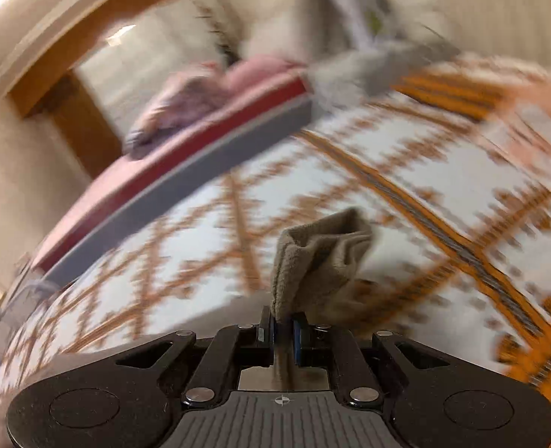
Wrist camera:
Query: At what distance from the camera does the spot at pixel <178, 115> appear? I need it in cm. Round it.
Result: Roughly 124 centimeters
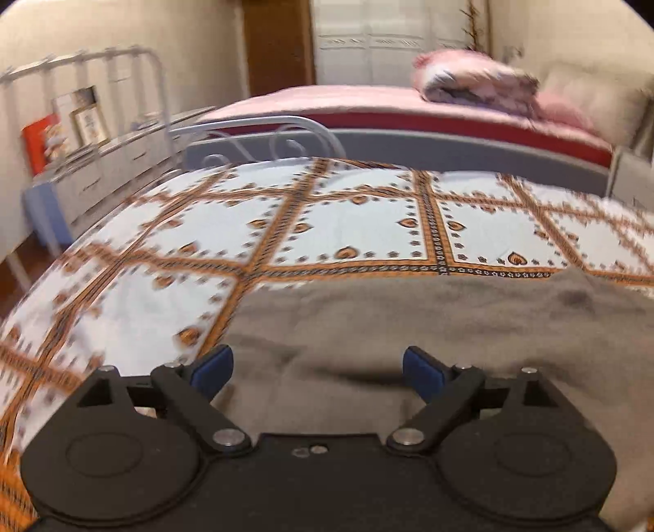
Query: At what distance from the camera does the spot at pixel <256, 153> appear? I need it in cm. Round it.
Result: Roughly 87 centimeters
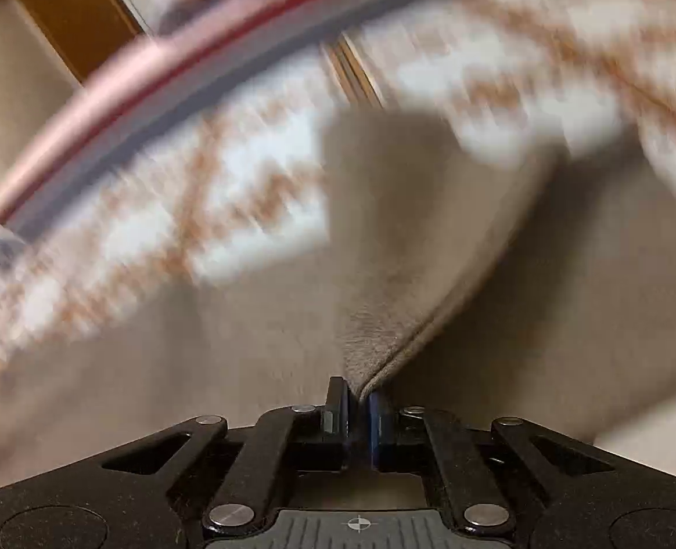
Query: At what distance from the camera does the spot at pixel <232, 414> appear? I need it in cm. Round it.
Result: Roughly 23 centimeters
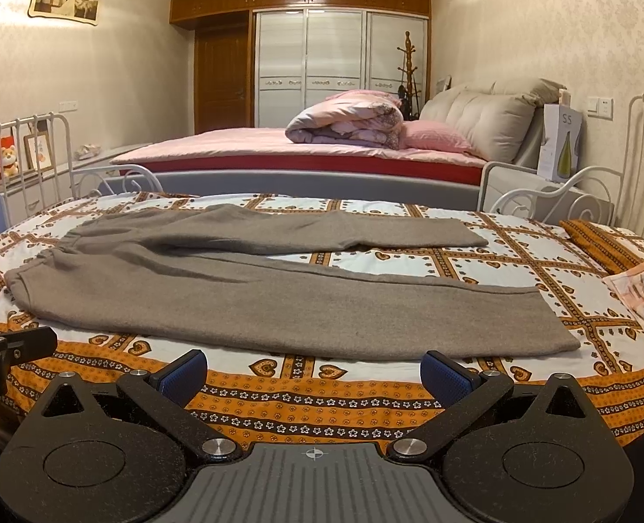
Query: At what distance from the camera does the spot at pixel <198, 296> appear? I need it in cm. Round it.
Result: Roughly 39 centimeters
